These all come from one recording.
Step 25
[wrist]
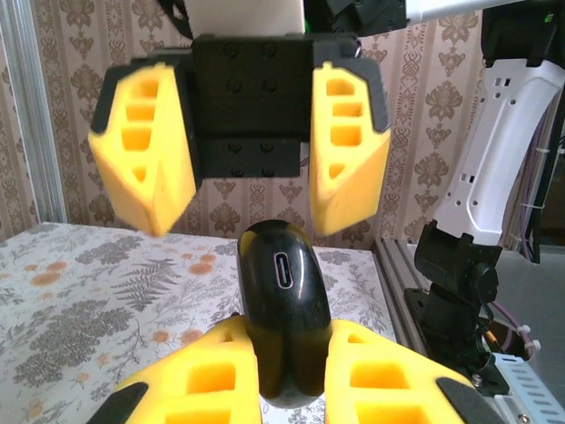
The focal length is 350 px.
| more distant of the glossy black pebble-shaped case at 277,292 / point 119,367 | point 119,367 |
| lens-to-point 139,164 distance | 4 inches |
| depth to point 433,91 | 26 inches |
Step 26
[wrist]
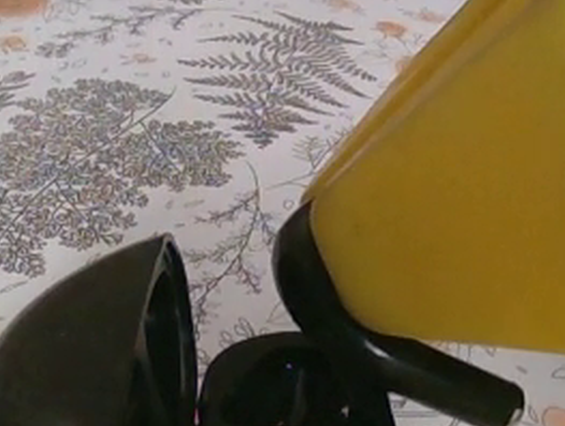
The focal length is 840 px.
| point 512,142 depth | 3 inches |
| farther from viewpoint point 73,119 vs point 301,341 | point 73,119 |
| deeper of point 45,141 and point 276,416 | point 45,141 |
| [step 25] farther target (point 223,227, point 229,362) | point 223,227 |
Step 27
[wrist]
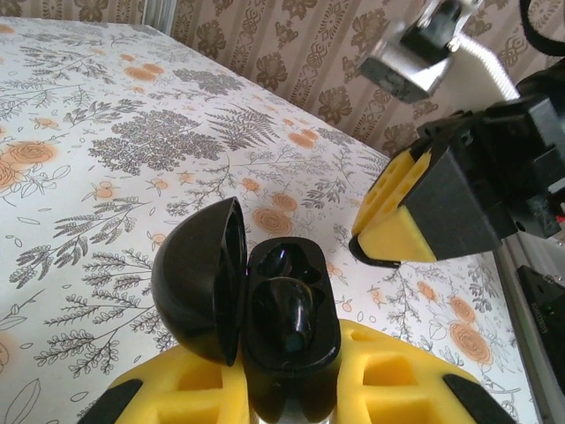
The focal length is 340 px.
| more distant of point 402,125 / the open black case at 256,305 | point 402,125 |
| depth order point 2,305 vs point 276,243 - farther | point 2,305 |
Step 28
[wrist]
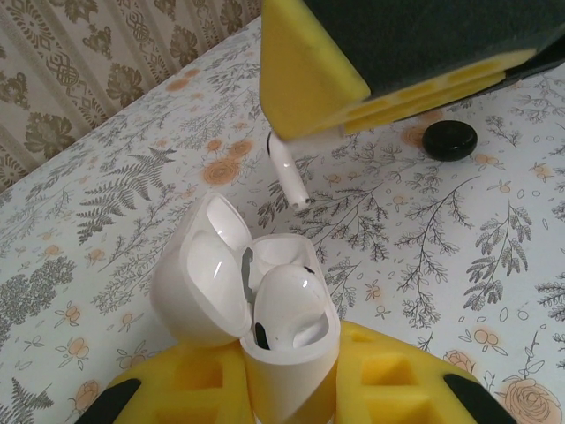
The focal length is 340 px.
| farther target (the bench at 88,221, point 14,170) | point 14,170 |
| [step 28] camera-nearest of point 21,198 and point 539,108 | point 539,108 |
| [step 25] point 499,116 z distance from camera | 14 inches |
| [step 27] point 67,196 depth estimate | 10 inches |
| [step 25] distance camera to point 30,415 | 13 inches |
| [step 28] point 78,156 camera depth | 19 inches |
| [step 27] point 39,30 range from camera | 18 inches |
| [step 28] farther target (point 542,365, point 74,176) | point 74,176 |
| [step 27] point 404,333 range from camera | 11 inches |
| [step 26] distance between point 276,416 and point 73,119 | 12 inches |
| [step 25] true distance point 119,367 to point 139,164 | 14 inches |
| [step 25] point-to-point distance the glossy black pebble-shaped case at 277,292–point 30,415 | 15 inches |
